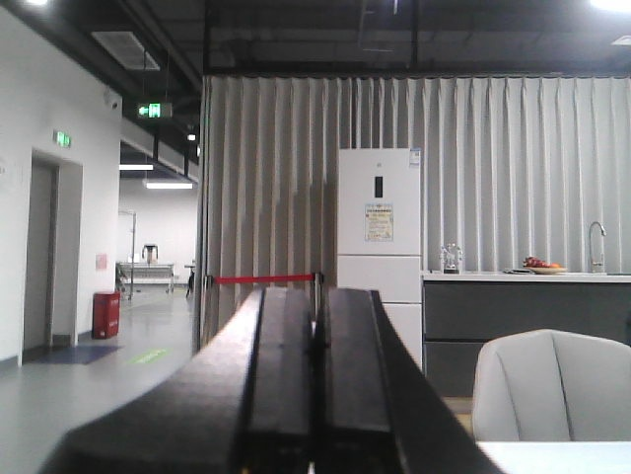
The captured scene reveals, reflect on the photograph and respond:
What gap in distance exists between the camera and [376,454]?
0.232 ft

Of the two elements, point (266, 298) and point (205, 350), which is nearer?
point (205, 350)

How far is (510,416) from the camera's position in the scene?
1.088 metres

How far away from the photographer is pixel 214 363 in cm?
8.1

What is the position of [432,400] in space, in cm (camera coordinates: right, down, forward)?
(1.9, 3.0, 7.8)

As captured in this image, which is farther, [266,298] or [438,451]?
[266,298]

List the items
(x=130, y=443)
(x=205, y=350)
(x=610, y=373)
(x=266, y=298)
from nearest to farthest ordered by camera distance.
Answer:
(x=130, y=443)
(x=205, y=350)
(x=266, y=298)
(x=610, y=373)

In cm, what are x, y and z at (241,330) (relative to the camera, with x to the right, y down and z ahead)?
(-1.4, 2.2, 9.2)

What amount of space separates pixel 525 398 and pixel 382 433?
1.213 metres

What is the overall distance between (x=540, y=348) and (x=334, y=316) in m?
1.255

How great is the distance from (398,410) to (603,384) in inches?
50.29

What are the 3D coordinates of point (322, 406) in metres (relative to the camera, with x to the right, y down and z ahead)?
(0.001, 0.030, 0.077)

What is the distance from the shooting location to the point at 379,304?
0.107 m

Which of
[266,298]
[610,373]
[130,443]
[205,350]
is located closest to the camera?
[130,443]

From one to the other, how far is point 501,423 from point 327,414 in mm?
1147

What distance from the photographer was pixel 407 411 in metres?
0.075

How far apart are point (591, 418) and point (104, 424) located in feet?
4.253

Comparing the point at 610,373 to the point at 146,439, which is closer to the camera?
the point at 146,439

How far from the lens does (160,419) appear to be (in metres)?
0.068

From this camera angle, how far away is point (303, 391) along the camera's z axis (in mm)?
79

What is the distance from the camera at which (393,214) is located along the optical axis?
3543 mm

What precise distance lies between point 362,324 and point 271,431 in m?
0.033

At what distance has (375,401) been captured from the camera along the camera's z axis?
7.6 cm
